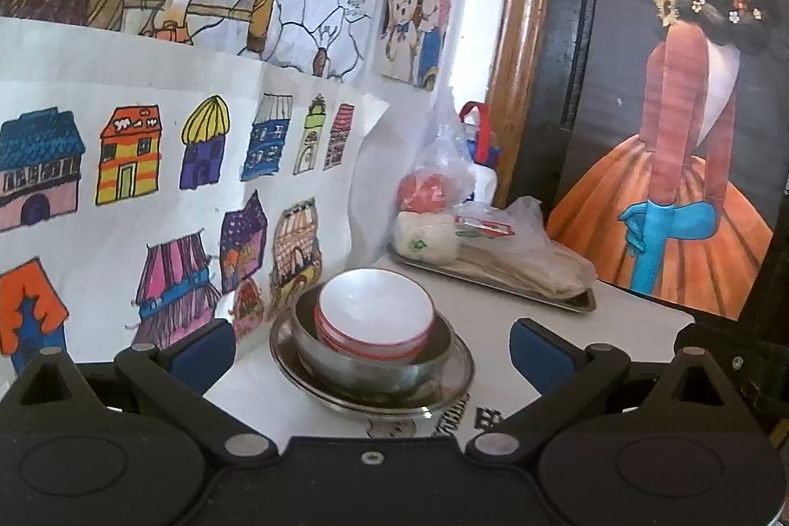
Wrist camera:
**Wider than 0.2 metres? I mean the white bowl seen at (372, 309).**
no

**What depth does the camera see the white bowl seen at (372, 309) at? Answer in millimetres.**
316 millimetres

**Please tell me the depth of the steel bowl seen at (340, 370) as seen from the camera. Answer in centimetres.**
27.6 centimetres

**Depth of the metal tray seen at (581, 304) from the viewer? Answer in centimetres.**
52.3 centimetres

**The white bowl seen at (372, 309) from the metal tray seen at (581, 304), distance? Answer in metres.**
0.356 metres

